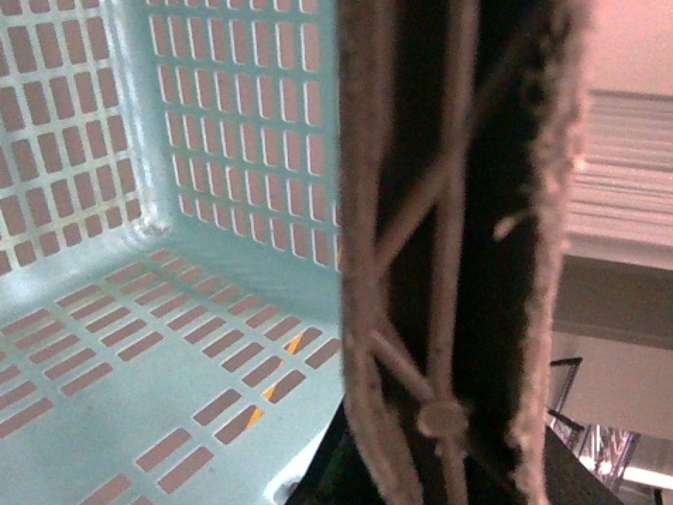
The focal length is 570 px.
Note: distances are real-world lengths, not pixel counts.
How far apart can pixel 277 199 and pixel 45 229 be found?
0.129m

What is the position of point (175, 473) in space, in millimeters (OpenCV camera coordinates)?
(-65, 89, 233)

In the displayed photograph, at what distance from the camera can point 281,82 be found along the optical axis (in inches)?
10.86

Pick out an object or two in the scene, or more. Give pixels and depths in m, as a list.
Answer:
- basket (83,167): 0.321 m

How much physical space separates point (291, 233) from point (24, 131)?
145 mm

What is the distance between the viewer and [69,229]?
327mm

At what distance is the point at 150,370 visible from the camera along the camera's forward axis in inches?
11.01

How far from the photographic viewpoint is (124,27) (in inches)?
12.15

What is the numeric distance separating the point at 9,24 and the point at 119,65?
5.8 cm

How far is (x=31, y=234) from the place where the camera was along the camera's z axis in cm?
31.1

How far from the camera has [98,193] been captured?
0.333 metres

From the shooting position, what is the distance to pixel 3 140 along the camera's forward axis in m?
0.284

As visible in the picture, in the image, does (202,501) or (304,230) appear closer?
(202,501)

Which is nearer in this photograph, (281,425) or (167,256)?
(281,425)

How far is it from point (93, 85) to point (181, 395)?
17.5cm

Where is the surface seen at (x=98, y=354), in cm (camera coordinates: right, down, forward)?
(-11.9, 5.1, 29.0)

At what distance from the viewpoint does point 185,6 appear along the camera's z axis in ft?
0.945
